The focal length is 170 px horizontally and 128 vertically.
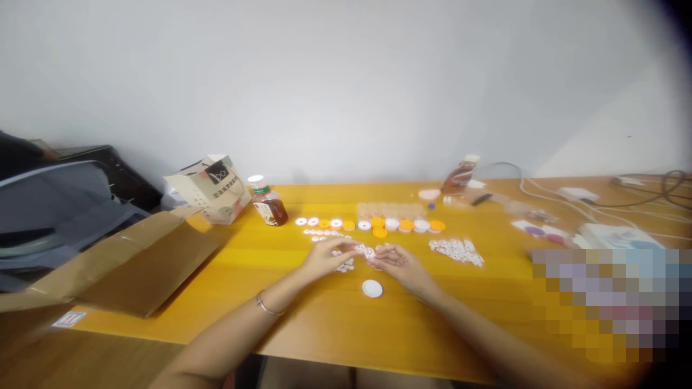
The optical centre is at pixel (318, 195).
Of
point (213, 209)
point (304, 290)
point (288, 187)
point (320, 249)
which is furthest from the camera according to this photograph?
point (288, 187)

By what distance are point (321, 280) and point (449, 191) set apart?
536 millimetres

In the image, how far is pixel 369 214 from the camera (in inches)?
19.50

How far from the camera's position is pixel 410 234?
424 mm

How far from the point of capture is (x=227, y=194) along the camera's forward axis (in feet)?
1.659

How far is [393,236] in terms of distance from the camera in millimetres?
427

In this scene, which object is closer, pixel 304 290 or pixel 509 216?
pixel 304 290

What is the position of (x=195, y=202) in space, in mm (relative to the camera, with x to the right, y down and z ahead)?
(-337, 26, 467)

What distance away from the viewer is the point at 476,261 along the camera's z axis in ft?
1.158

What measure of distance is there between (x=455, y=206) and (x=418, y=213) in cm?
12.9

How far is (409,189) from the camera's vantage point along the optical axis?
615mm

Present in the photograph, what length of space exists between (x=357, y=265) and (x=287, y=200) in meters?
0.375

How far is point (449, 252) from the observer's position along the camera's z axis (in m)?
0.374

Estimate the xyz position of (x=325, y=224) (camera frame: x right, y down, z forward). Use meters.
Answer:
(0.022, 0.110, 0.482)

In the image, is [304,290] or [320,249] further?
[304,290]

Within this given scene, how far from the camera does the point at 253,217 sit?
0.556 metres

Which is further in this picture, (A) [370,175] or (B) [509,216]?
(A) [370,175]

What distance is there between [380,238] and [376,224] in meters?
0.049

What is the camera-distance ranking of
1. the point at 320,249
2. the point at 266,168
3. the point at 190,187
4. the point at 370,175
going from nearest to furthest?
1. the point at 320,249
2. the point at 190,187
3. the point at 370,175
4. the point at 266,168

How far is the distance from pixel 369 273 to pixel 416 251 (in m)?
0.128

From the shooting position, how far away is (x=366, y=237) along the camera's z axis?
432 mm

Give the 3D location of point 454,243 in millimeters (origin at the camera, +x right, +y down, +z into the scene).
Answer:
(315, 147, 394)

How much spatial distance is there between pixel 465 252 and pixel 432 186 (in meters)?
0.331
